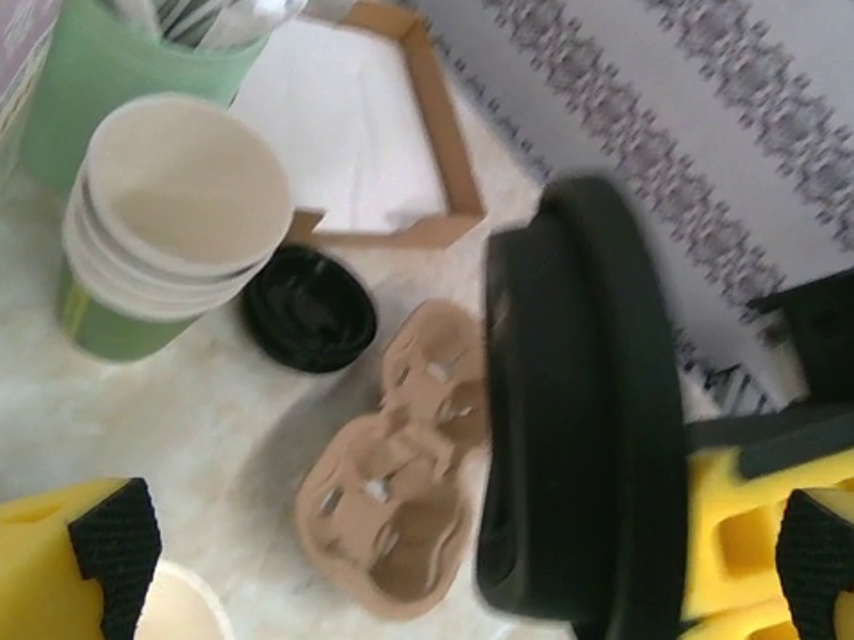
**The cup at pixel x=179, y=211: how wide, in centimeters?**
around 8.1cm

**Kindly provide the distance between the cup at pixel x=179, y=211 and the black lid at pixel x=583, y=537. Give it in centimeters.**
around 31.3cm

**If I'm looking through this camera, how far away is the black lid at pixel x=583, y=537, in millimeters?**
around 104mm

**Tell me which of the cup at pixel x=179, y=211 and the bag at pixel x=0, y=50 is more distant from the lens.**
the cup

